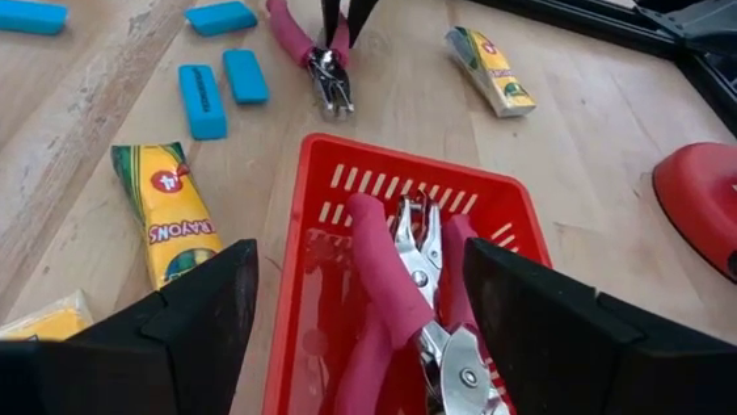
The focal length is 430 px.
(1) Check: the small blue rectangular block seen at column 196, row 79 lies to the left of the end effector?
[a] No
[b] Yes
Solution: b
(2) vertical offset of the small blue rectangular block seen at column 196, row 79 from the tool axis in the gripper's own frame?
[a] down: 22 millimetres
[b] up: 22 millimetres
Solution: b
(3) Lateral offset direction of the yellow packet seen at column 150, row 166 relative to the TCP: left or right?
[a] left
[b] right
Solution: a
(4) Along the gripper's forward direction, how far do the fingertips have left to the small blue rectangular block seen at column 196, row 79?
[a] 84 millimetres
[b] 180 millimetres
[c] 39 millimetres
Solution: b
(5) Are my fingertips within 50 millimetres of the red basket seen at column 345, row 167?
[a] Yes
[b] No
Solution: b
